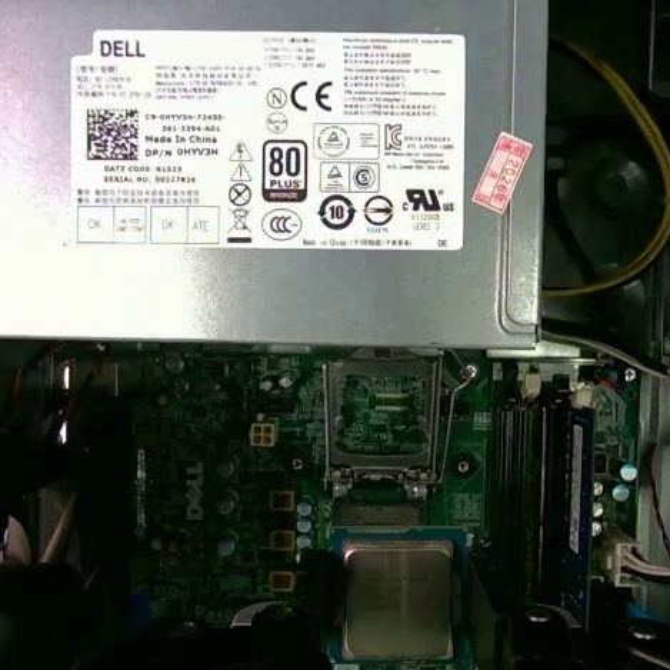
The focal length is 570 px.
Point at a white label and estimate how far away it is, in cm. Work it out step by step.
Pixel: (217, 139)
Edge pixels: (72, 139), (464, 141)
Apparent size = sqrt((464 - 72)^2 + (141 - 139)^2) = 392 px
Physical size ≈ 7.7 cm
Depth = focal length * physical size / apparent size = 570 * 7.7 / 392 = 11.2 cm
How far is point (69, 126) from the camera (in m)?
0.110
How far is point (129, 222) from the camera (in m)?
0.111
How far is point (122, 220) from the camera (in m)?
0.111
